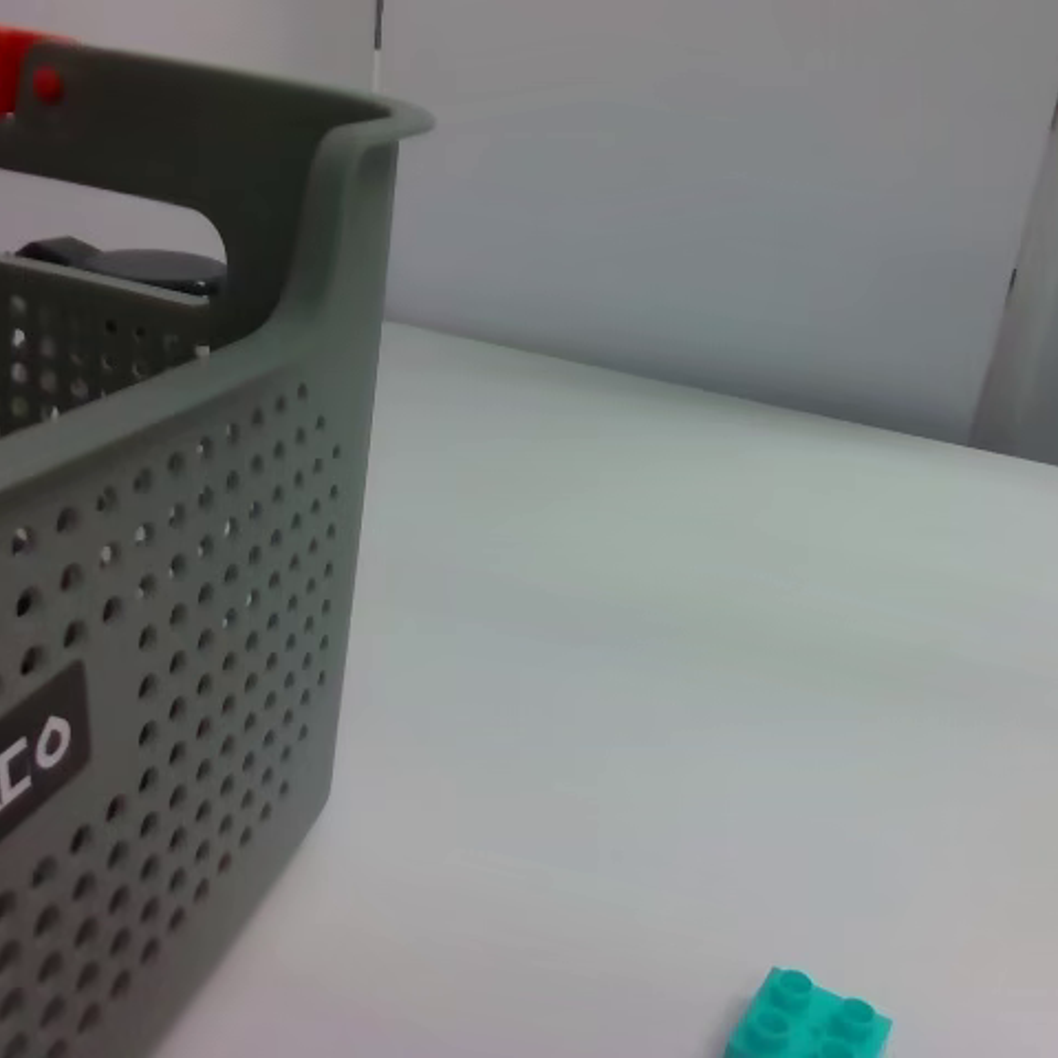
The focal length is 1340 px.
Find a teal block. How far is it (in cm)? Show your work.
Pixel: (807, 1021)
Edge pixels: (741, 1012), (878, 1012)
Size in the image = 878 - 741 = 137 px
Actual size ≈ 3.3 cm
Depth = focal length · actual size / size in the image = 1340 · 3.3 / 137 = 32.3 cm
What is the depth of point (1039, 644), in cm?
54.8
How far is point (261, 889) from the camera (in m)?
0.332
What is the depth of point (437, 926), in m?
0.346
